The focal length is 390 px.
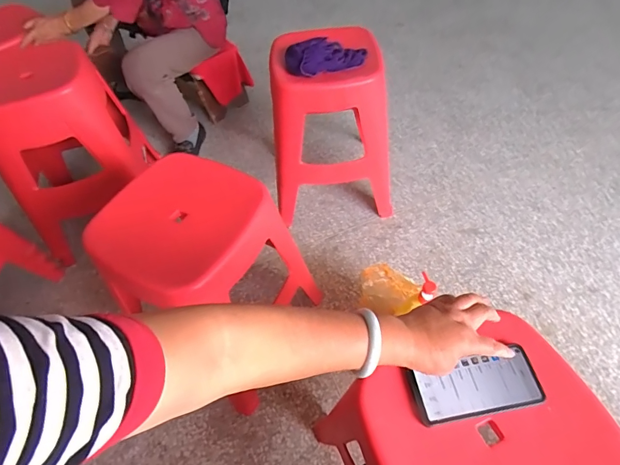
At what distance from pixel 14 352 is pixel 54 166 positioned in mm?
1492

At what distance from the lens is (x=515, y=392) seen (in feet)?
1.633

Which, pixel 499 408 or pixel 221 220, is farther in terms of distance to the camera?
pixel 221 220

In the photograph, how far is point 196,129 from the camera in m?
1.507

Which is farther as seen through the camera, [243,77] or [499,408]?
[243,77]

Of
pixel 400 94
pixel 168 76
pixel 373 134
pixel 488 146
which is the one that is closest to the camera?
pixel 373 134

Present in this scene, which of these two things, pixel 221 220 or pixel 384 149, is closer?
pixel 221 220

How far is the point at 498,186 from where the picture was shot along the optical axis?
4.272 feet

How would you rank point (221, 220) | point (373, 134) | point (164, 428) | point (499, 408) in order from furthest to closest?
point (373, 134) > point (164, 428) > point (221, 220) > point (499, 408)

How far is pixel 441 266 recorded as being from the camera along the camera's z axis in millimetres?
1150

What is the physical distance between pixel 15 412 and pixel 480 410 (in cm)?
48.5

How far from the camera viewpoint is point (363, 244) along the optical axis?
1.224m

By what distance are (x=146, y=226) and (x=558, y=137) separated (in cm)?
141.5

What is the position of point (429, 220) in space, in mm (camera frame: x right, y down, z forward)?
(376, -37, 1246)

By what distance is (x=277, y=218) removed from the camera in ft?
2.533

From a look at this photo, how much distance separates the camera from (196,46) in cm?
132.9

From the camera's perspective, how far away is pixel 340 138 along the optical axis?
1500 mm

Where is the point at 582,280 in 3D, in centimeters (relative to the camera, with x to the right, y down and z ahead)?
(74.9, 13.2, 108.6)

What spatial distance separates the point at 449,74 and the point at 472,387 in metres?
1.579

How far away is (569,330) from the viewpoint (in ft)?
3.321

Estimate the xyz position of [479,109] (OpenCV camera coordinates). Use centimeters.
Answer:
(65.9, -47.8, 153.5)

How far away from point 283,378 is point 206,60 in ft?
4.197

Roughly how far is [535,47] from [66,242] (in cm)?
205.0
